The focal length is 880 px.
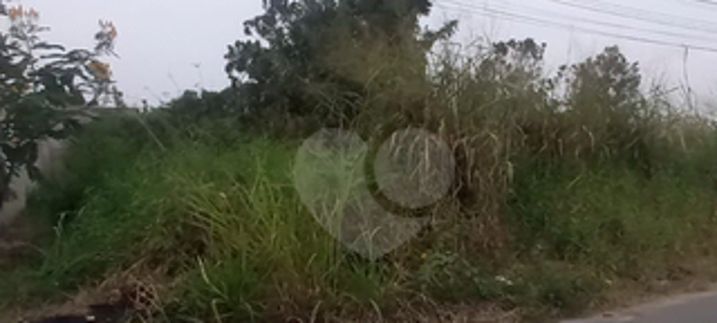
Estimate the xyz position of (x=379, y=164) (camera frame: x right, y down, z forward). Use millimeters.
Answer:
(206, 34, 8432)

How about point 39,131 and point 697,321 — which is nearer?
point 697,321

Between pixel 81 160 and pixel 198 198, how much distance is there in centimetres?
312

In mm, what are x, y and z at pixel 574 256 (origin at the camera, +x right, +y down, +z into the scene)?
(2149, 947, 8659)

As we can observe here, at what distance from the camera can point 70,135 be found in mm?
9150

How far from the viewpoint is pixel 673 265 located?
9009 millimetres

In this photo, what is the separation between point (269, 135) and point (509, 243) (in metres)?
3.34

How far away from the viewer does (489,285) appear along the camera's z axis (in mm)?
7387

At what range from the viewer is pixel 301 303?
6.27 meters

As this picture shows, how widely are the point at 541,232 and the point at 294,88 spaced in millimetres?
3941

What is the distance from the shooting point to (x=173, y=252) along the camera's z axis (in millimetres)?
7251

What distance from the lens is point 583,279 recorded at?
25.8 ft

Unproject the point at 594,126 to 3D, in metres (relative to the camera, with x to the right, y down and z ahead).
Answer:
(2.88, -0.42, 10.66)

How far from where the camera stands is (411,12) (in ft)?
37.7

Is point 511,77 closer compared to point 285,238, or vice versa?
point 285,238

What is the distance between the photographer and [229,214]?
23.5 ft

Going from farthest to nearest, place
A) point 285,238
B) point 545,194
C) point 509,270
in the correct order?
point 545,194
point 509,270
point 285,238

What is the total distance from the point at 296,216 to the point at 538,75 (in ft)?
13.9

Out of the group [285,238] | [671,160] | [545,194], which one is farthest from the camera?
[671,160]

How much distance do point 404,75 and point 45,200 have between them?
4.34 meters

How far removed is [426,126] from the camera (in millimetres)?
8829

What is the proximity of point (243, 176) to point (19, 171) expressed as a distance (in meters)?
2.80

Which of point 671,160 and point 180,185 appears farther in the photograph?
point 671,160
